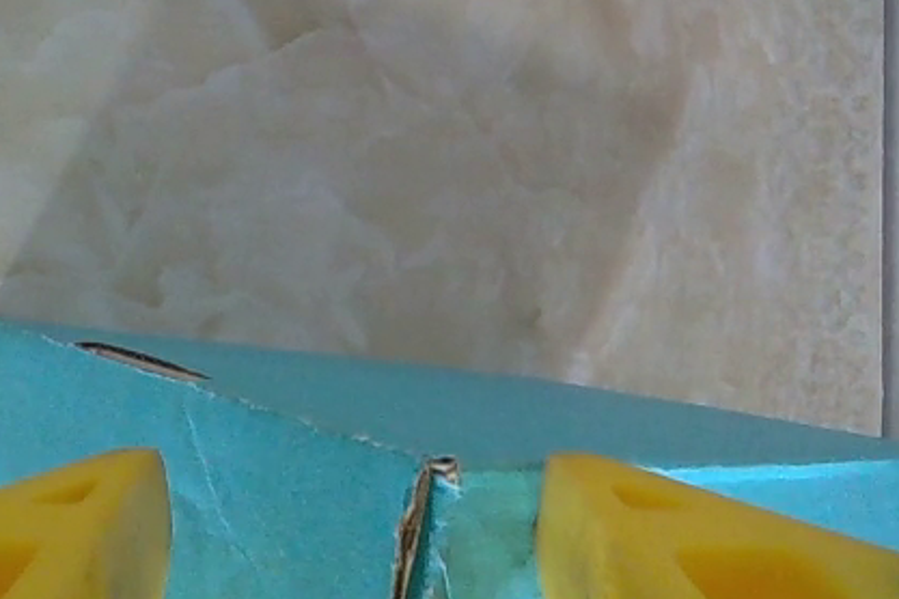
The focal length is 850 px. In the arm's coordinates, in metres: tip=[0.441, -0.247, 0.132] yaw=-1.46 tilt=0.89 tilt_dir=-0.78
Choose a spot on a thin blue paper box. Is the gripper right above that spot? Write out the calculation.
Thin blue paper box: pixel (356, 496)
Going straight down, the gripper lands at: (353, 495)
Gap right in the image ≈ -0.002 m
Gap up in the image ≈ 0.001 m
Image right, in the arm's axes = (cos(yaw), sin(yaw)) = (cos(-1.46), sin(-1.46)) = (0.111, -0.994)
Image up, in the arm's axes = (-sin(yaw), cos(yaw)) = (0.994, 0.111)
Move = gap right · image right + gap up · image up = -0.002 · (0.111, -0.994) + 0.001 · (0.994, 0.111) = (0.001, 0.002) m
New position = tip + move = (0.441, -0.247) + (0.001, 0.002) = (0.442, -0.245) m
Length of the move = √(0.001² + 0.002²) = 0.002 m
Lined up (within 0.02 m)? 0.002 < 0.02, so yes
